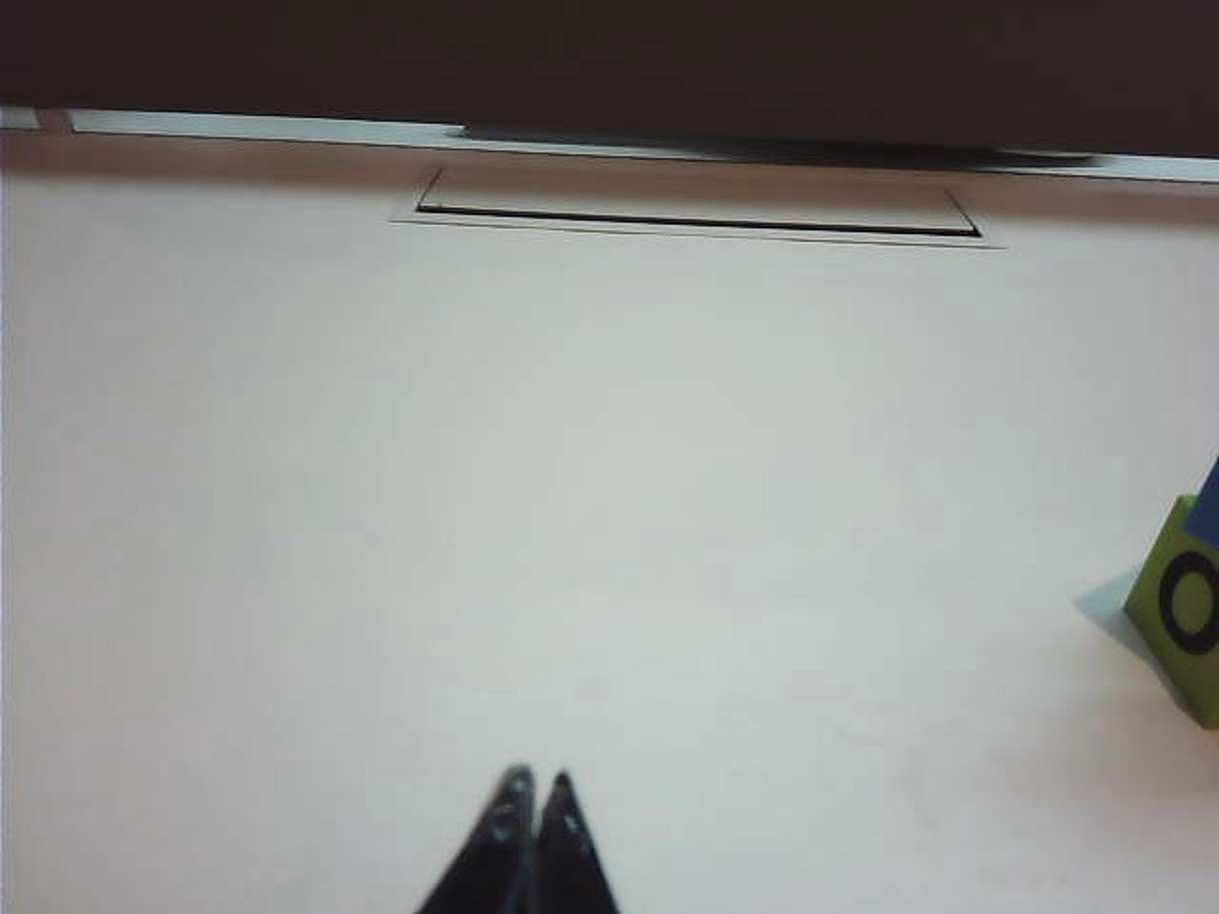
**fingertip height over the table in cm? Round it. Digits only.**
13

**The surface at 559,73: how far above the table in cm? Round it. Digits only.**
6

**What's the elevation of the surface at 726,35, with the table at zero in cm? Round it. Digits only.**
9

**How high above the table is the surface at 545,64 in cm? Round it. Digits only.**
7

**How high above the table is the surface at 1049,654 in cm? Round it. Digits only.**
0

